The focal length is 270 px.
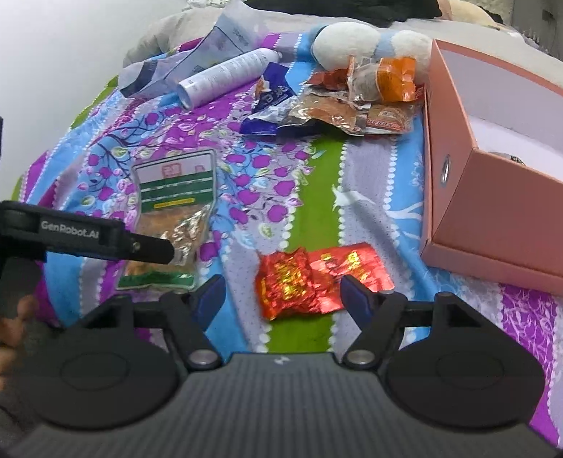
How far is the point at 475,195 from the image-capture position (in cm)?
13.7

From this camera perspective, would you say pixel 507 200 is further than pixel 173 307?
Yes

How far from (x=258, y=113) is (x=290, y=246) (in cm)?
21.0

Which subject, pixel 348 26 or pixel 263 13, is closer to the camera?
pixel 348 26

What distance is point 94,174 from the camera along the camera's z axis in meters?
0.299

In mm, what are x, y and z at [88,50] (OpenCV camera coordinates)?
(-894, -808, 780)

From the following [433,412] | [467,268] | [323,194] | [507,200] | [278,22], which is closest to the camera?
[433,412]

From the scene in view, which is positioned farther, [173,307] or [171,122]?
[171,122]

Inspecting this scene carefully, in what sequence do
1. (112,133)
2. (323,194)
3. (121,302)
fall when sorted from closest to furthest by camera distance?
(121,302), (323,194), (112,133)

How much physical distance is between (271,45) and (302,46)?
67mm

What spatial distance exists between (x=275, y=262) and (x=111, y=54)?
1.423 meters

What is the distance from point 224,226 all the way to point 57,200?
0.262m

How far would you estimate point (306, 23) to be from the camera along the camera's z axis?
53.8 cm

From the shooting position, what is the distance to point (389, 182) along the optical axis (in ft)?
0.886

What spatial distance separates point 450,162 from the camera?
0.539ft

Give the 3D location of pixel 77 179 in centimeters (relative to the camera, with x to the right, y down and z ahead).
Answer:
(-28.3, -6.5, 28.8)

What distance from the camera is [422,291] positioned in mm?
186

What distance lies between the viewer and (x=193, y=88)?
390 mm

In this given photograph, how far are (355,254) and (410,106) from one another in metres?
0.258

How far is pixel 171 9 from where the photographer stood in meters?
1.195

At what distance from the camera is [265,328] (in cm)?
18.9

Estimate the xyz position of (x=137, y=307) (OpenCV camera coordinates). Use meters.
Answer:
(-0.049, 0.027, 0.080)

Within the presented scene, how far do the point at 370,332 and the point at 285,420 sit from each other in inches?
1.50
